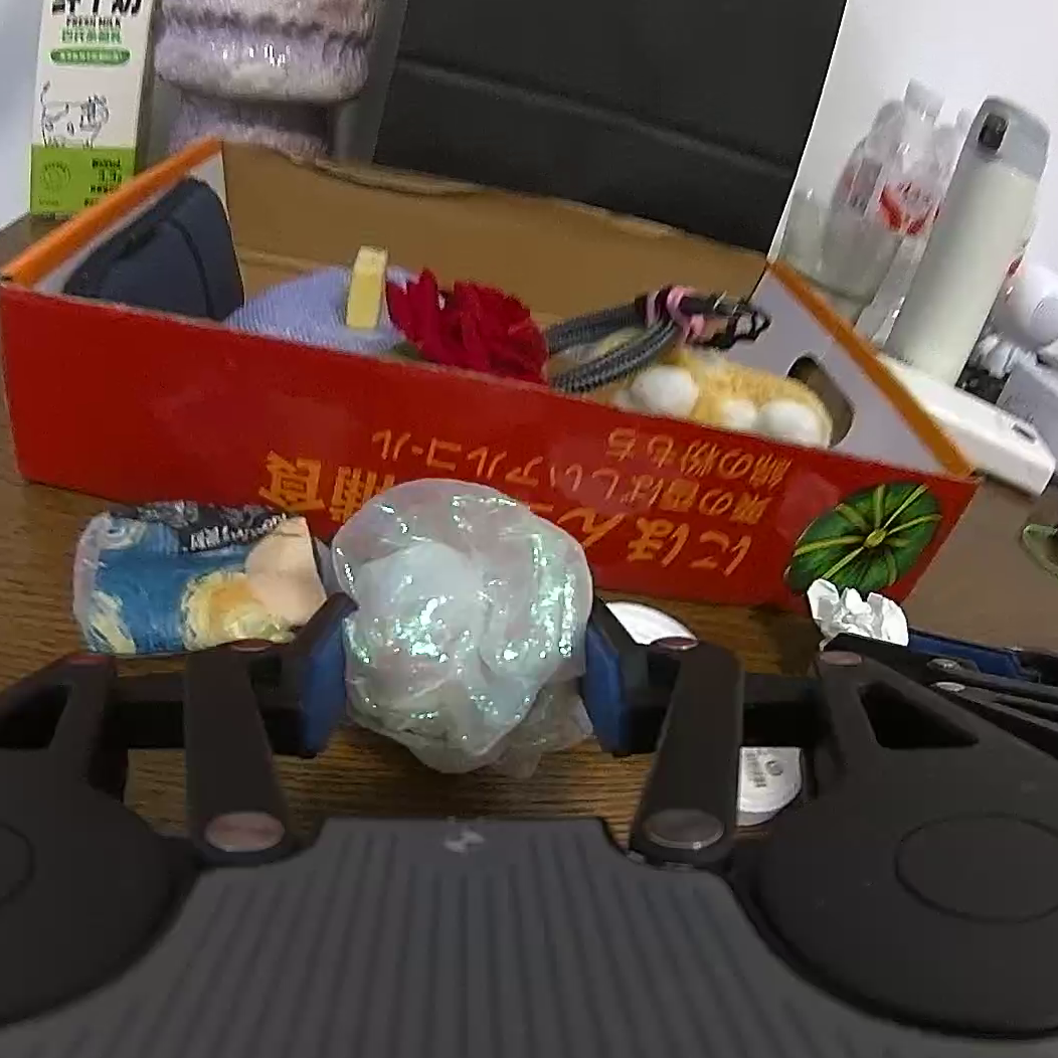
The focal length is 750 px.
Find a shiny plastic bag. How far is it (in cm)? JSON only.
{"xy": [471, 590], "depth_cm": 13.9}
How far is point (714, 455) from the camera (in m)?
0.209
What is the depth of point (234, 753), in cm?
7.2
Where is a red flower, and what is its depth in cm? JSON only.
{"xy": [476, 328], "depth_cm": 21.6}
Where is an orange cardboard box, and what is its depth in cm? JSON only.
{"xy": [130, 404], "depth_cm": 20.0}
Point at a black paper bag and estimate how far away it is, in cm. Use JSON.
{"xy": [627, 5], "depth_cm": 38.1}
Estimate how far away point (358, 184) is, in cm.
39.1
